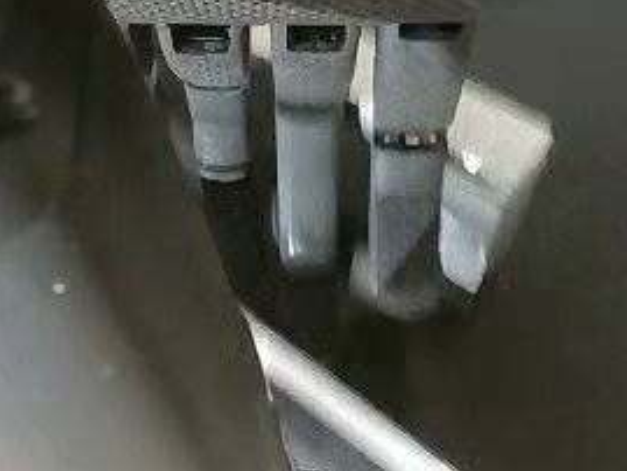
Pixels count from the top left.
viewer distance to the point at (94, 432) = 71 mm
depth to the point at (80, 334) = 66 mm
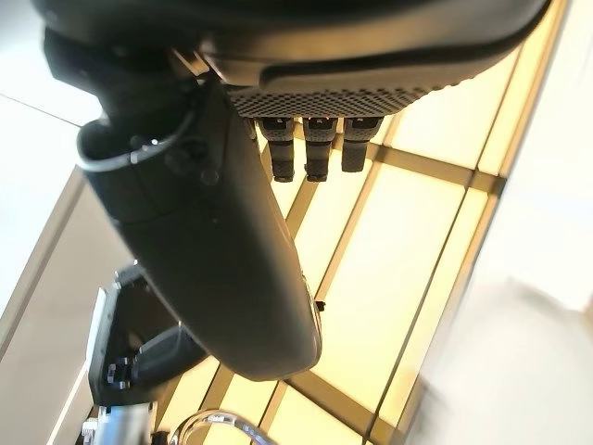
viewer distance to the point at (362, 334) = 699 mm
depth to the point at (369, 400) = 659 mm
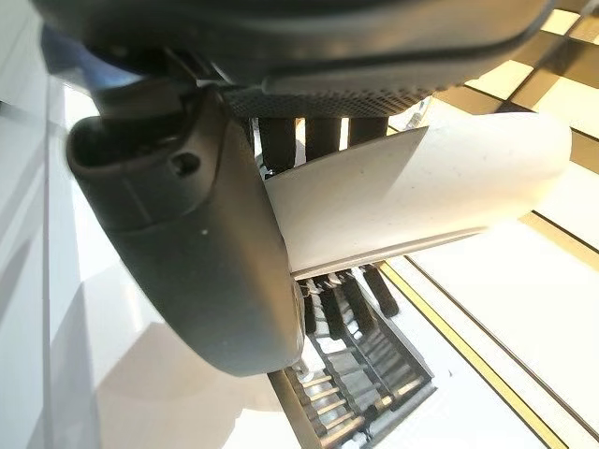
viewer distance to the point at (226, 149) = 54 mm
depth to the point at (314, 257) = 89 mm
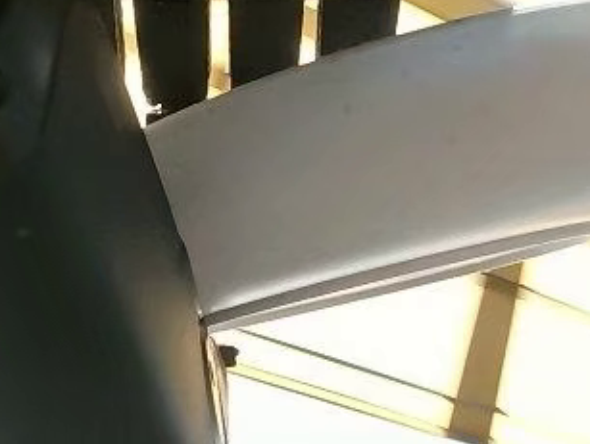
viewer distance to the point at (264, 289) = 99 mm
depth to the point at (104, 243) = 61 mm
